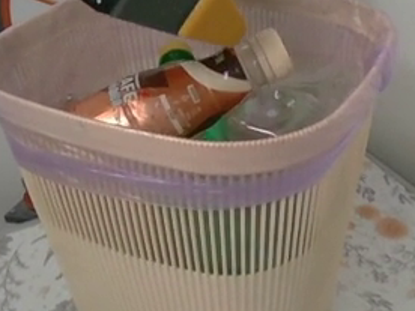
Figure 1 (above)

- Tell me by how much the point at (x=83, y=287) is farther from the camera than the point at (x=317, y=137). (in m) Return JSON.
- {"value_m": 0.136}
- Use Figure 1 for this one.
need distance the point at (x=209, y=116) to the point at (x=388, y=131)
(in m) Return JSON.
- {"value_m": 0.541}
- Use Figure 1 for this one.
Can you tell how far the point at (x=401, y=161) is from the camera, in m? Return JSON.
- {"value_m": 0.840}
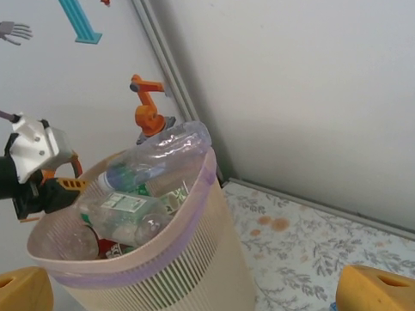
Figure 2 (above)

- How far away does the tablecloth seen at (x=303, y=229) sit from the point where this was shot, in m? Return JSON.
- {"value_m": 0.694}
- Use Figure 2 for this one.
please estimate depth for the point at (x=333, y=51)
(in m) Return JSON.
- {"value_m": 0.559}
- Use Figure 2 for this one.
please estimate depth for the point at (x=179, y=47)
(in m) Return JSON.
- {"value_m": 0.837}
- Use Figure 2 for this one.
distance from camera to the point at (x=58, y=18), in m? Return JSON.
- {"value_m": 0.664}
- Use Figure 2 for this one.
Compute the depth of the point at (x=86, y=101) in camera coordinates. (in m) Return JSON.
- {"value_m": 0.726}
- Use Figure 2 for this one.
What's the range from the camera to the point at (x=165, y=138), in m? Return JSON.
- {"value_m": 0.566}
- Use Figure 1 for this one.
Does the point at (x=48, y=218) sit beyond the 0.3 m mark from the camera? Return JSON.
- {"value": true}
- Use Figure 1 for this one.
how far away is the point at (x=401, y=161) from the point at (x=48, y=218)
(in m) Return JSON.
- {"value_m": 0.572}
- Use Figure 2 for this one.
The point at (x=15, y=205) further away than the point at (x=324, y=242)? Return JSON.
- {"value": false}
